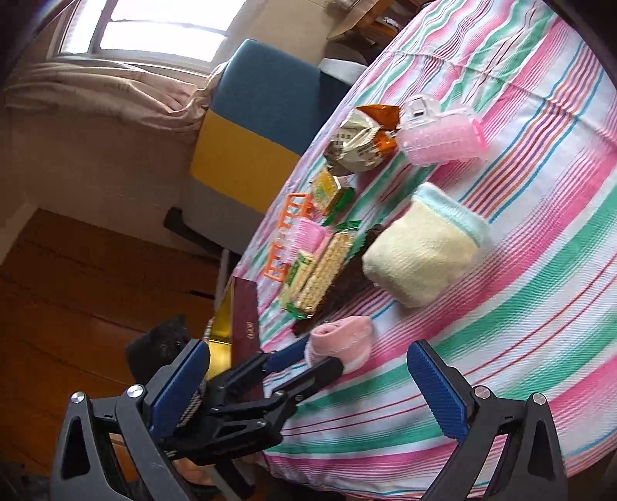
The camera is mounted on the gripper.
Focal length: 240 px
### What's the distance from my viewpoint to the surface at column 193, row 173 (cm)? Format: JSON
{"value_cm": 105}

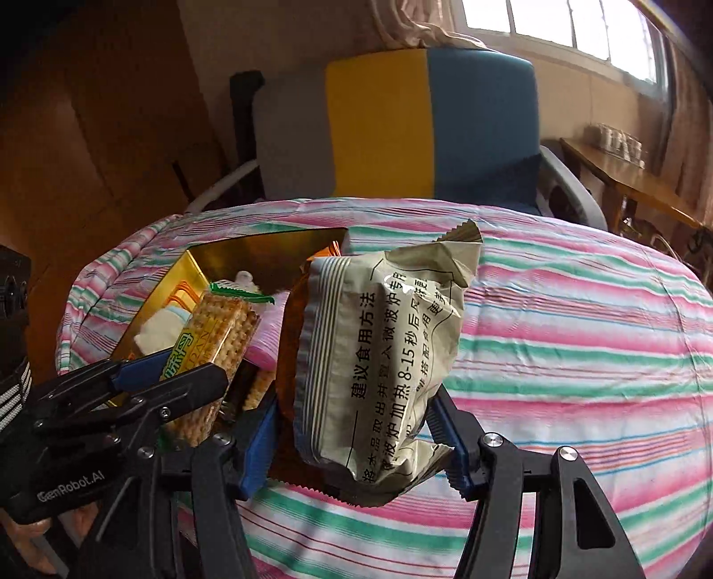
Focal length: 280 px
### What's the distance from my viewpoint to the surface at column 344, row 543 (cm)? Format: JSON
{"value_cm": 14}

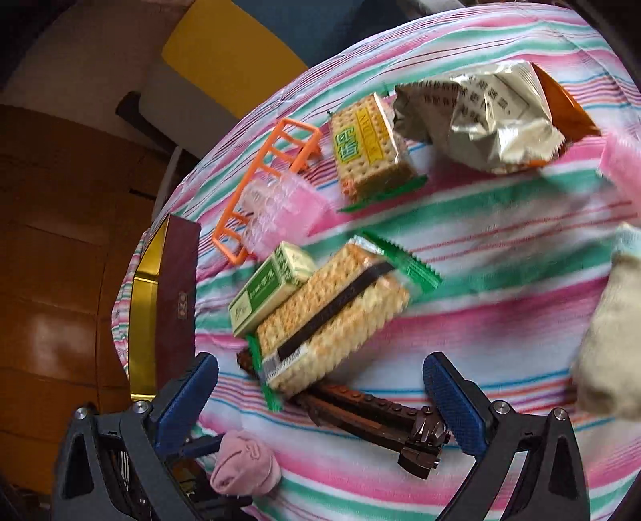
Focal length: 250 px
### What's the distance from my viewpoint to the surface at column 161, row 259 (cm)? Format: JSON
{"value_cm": 26}

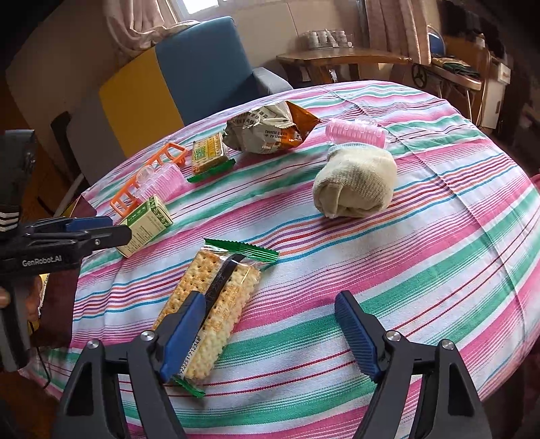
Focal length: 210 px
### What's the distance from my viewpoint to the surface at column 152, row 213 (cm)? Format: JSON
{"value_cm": 19}

